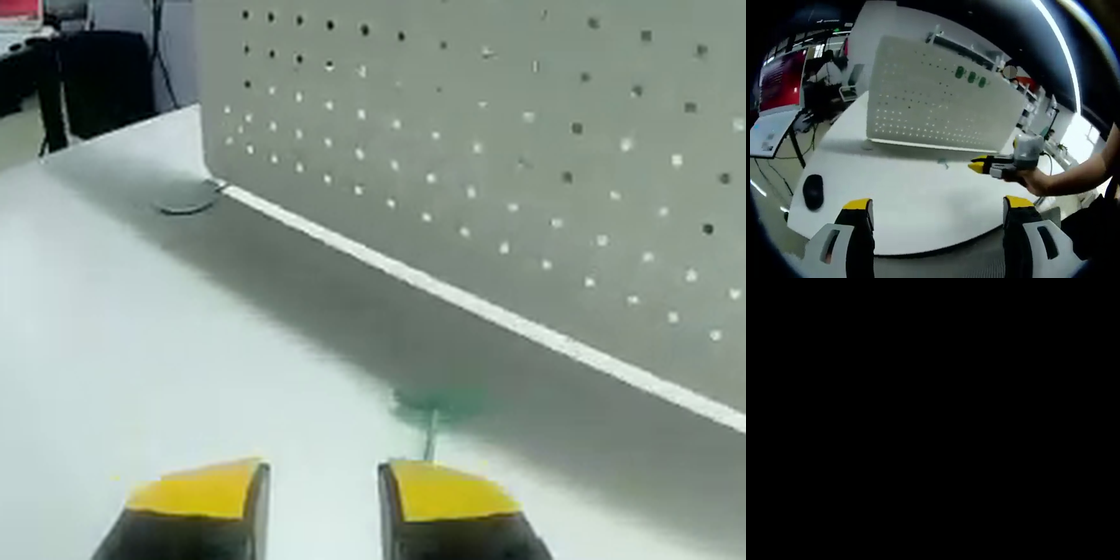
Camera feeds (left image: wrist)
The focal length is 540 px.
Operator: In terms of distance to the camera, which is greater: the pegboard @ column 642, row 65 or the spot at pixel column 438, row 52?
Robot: the spot at pixel column 438, row 52
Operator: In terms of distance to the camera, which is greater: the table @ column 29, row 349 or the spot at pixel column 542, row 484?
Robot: the table @ column 29, row 349
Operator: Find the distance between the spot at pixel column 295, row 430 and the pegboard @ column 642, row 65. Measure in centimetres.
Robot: 23.0 cm
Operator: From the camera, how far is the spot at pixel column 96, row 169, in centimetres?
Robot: 46.4 cm
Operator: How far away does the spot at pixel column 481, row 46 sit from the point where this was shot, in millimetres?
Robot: 247 mm
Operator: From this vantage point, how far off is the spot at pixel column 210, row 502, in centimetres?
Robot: 8.7 cm
